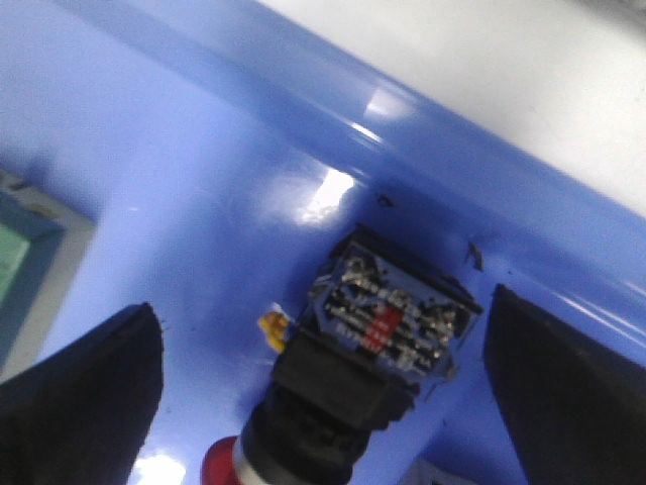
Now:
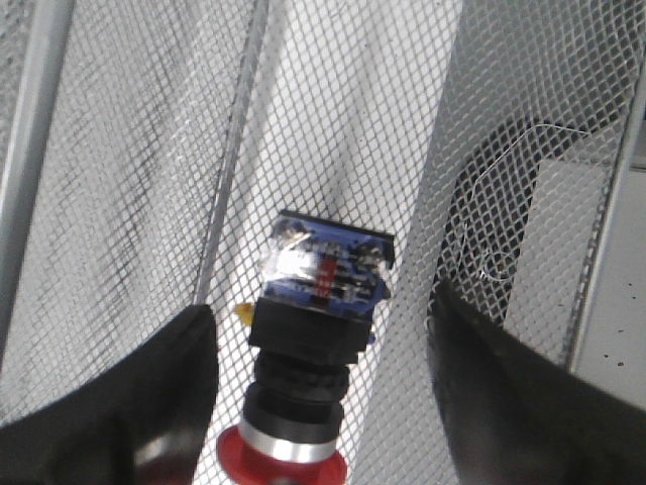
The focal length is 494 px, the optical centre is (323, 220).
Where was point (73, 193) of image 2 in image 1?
out of view
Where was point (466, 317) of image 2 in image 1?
on the gripper
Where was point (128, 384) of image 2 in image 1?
on the gripper
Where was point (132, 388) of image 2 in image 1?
on the gripper
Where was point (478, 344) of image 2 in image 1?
on the gripper
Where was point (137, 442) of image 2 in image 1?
on the gripper
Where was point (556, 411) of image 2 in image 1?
on the gripper
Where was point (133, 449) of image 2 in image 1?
on the gripper
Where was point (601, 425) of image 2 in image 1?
on the gripper
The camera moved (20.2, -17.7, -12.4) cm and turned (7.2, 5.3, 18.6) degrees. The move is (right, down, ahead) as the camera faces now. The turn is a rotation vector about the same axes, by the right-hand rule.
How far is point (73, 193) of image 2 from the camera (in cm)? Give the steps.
In image 1: out of view, so can't triangulate
Estimated depth ≈ 24.2 cm
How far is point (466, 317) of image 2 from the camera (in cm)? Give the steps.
In image 1: it moves with the camera, so can't triangulate
Estimated depth ≈ 10.2 cm
